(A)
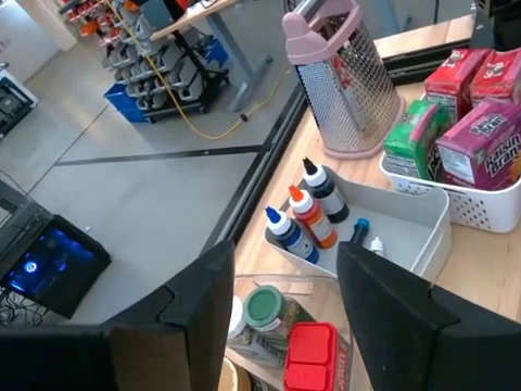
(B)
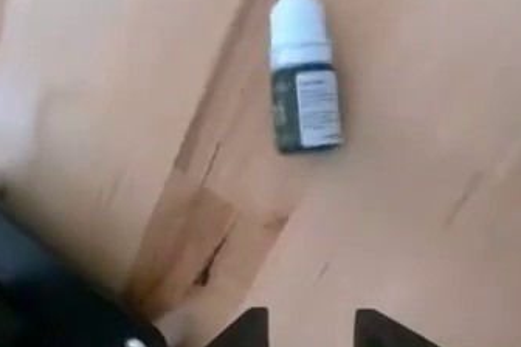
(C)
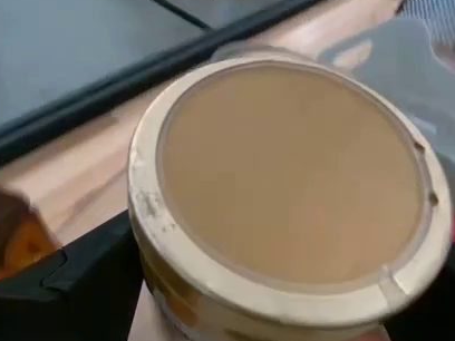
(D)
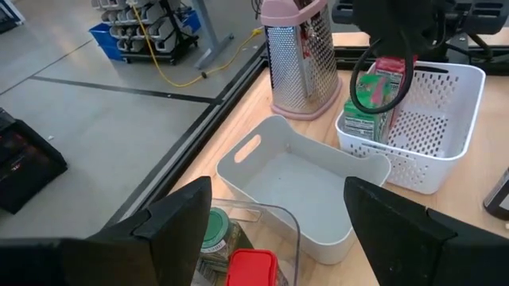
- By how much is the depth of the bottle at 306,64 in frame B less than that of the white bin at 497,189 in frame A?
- 21.8 centimeters
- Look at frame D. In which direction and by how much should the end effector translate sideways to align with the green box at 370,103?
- right: 12.7 centimeters
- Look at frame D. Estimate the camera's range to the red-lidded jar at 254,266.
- about 24.8 centimeters
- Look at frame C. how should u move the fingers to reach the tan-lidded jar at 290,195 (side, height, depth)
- right: 0.2 centimeters, up: 3.0 centimeters and back: 4.3 centimeters
